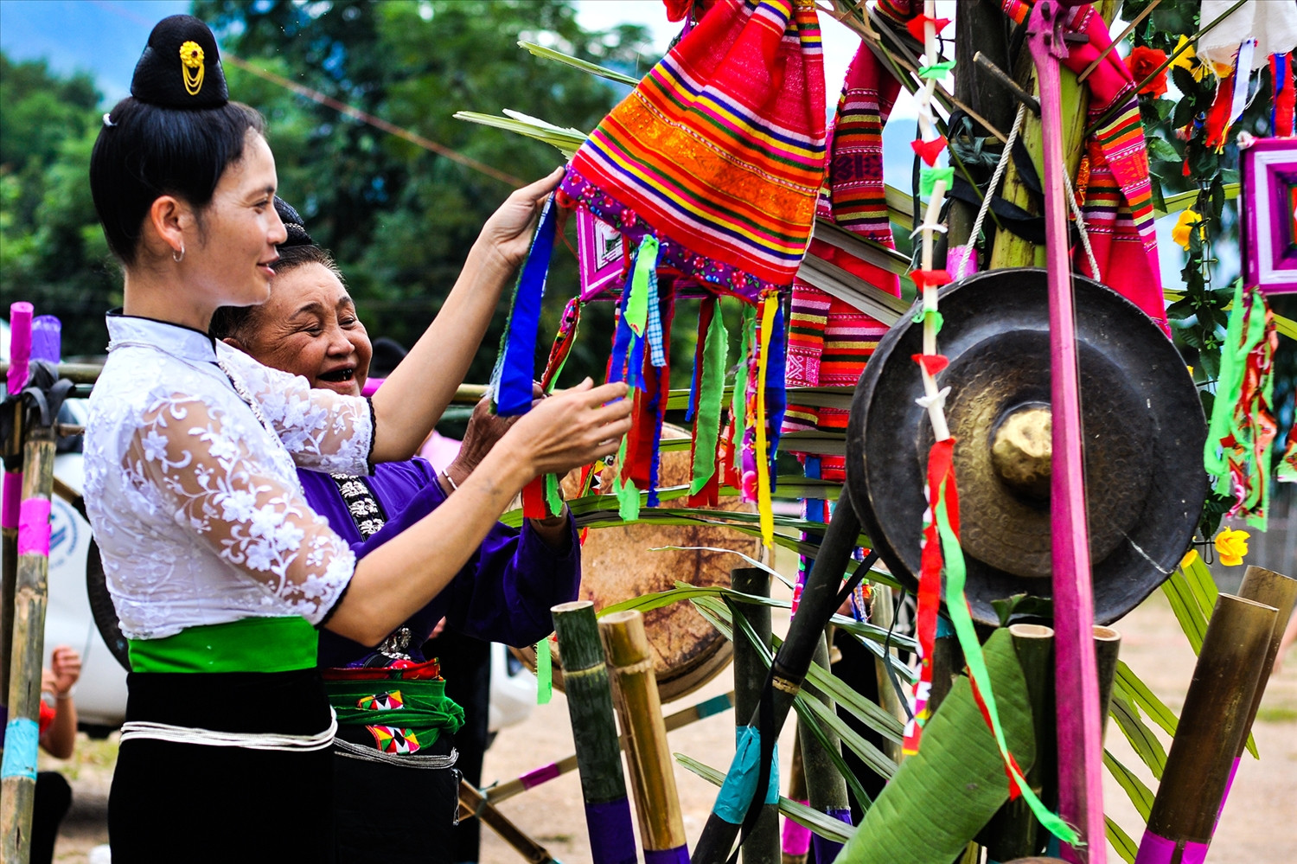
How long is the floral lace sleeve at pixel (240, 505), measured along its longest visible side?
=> 1.1 feet
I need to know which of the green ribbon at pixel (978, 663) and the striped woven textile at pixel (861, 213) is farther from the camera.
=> The striped woven textile
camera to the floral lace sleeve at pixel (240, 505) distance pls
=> 7.9 feet
